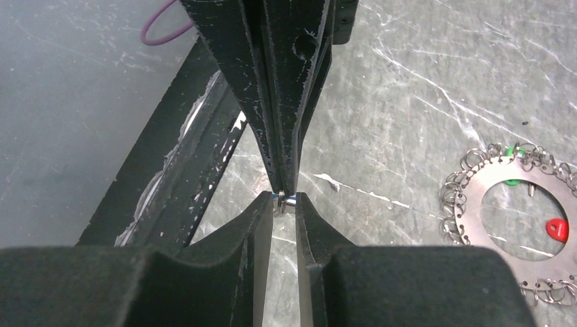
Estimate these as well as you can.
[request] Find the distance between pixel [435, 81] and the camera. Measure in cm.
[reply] 38.0 centimetres
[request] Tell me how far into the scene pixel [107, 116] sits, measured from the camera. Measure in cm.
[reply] 38.4 centimetres
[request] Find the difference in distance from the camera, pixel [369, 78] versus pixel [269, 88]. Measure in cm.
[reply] 27.3 centimetres
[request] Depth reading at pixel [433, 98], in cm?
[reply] 37.2 centimetres
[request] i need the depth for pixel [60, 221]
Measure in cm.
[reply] 33.8 centimetres
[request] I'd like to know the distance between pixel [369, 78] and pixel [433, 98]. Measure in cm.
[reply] 8.4 centimetres
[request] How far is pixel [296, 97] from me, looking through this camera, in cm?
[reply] 11.3 centimetres
